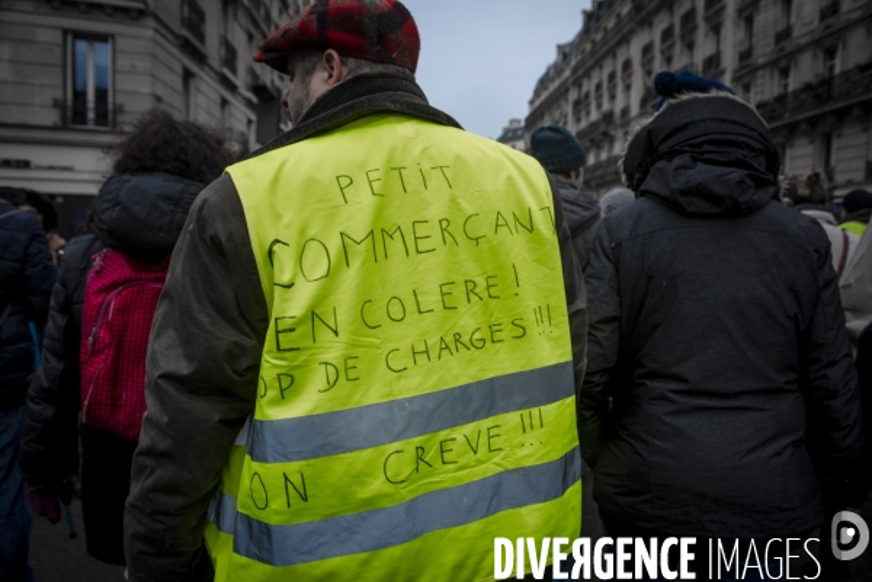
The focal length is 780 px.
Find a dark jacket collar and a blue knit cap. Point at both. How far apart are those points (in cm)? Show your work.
Dark jacket collar: at (361, 105), depth ≈ 122.9 cm
Blue knit cap: at (683, 86), depth ≈ 181.1 cm
Gap across the image ≈ 71.4 cm
Depth gap = 181.1 - 122.9 = 58.2 cm
Total distance = sqrt(gap across the image^2 + depth gap^2) = sqrt(71.4^2 + 58.2^2) = 92.1 cm
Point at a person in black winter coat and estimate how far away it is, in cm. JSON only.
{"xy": [714, 341], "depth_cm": 157.5}
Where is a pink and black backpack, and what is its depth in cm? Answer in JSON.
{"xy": [118, 339], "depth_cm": 177.2}
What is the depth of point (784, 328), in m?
1.58
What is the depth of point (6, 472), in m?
2.18
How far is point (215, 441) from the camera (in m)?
1.19
